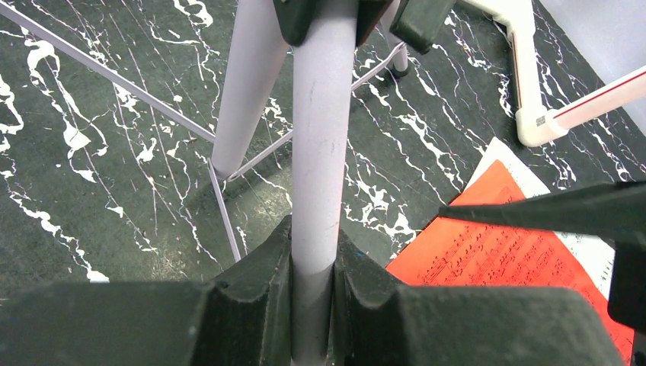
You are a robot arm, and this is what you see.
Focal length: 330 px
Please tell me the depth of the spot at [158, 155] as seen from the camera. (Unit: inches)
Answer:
10.1
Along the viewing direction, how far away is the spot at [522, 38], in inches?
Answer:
17.6
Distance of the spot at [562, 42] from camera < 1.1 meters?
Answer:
Yes.
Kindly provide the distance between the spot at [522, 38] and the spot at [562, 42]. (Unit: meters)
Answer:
0.145
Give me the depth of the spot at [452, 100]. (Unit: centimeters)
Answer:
39.4
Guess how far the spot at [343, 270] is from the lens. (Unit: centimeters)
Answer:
8.7
